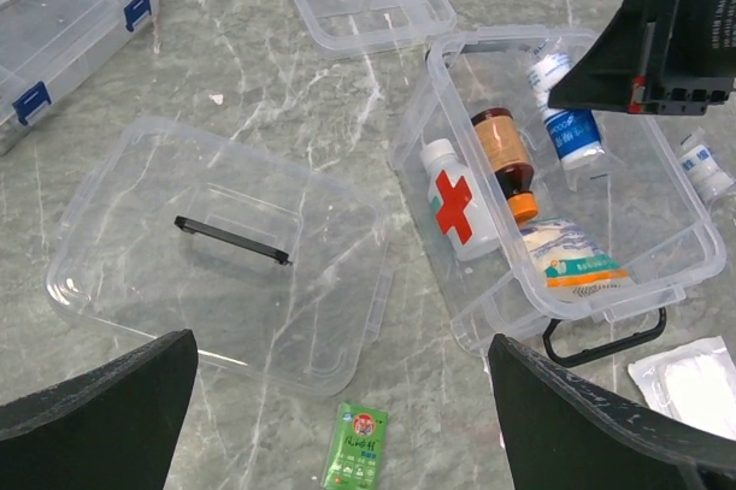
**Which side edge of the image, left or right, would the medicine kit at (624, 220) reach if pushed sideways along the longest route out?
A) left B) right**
A) left

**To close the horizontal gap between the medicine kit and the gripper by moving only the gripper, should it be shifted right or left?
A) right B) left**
A) right

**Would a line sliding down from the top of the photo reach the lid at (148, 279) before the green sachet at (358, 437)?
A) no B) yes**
B) yes

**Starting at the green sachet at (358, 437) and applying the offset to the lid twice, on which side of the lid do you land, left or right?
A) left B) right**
A) left

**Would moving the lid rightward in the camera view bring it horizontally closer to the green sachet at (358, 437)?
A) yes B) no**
A) yes

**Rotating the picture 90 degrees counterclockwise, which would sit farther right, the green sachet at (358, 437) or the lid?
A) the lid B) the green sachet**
B) the green sachet

